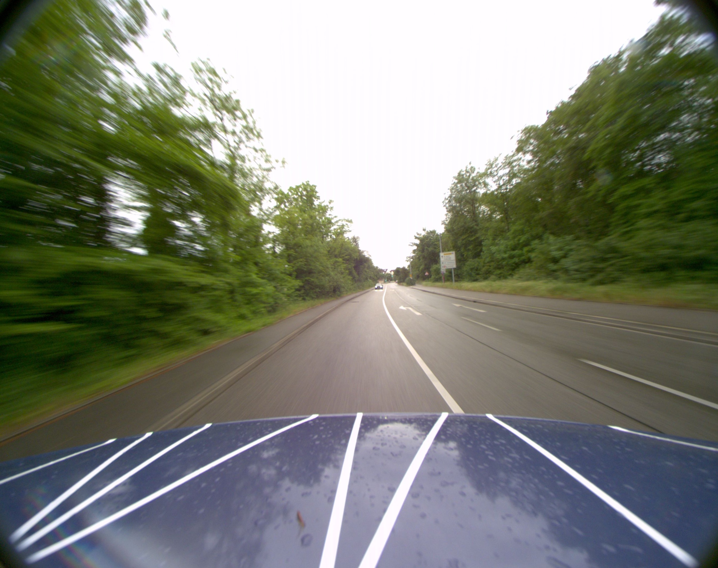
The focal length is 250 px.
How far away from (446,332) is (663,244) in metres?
9.79

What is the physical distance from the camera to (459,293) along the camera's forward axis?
2436cm

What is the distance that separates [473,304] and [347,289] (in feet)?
67.1

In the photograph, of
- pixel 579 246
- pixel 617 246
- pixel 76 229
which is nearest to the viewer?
pixel 76 229

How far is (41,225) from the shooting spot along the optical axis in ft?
18.2

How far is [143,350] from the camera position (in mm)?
5112

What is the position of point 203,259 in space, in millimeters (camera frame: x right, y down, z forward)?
(-5431, -938, 8736)

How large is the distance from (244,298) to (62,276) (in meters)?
6.46

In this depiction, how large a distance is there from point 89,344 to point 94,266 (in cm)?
135

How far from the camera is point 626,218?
43.7ft

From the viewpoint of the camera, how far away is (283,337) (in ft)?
24.8

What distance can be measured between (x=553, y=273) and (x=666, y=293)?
351 inches

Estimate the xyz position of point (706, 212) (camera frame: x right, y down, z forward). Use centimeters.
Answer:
(1444, -309, 1052)

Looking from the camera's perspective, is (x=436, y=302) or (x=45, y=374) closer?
(x=45, y=374)

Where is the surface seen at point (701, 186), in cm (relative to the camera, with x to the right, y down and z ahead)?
(1447, -426, 1069)

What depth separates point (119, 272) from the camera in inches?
173

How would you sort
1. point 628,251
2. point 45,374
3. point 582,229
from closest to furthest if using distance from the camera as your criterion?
point 45,374
point 628,251
point 582,229

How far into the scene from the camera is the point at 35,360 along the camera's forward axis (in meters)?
3.76

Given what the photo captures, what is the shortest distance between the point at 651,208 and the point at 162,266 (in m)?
18.8

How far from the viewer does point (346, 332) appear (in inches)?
343

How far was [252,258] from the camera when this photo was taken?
12.5 meters

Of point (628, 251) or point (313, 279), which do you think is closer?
point (628, 251)

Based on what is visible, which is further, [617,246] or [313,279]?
[313,279]
